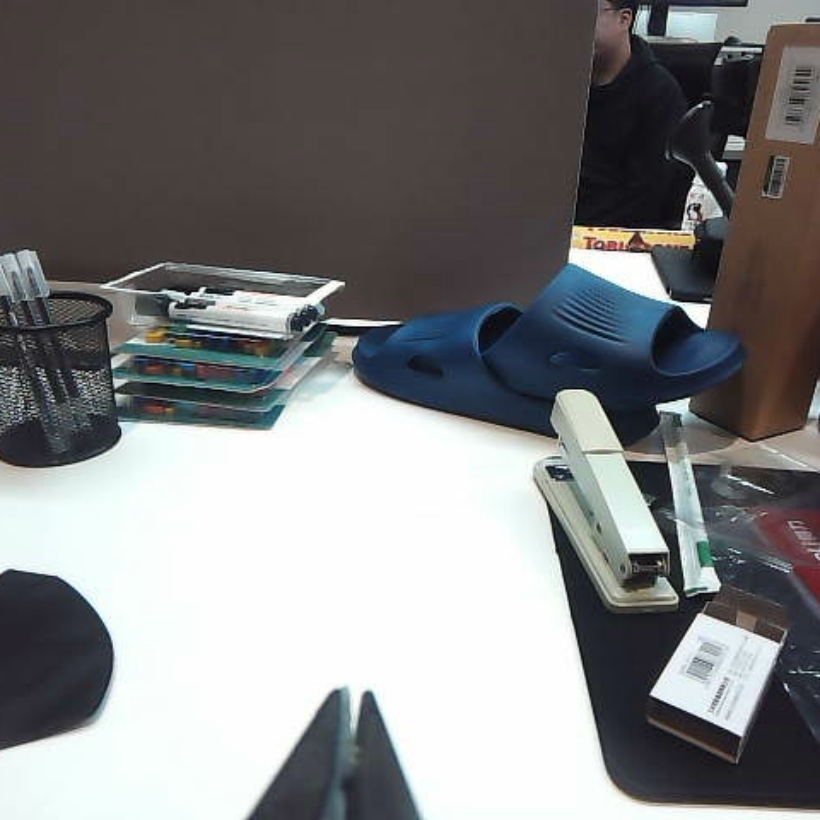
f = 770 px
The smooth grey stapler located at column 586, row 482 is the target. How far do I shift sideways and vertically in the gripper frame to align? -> Right by 9.8 centimetres and down by 19.2 centimetres.
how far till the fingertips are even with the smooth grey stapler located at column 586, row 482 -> 30.3 centimetres.
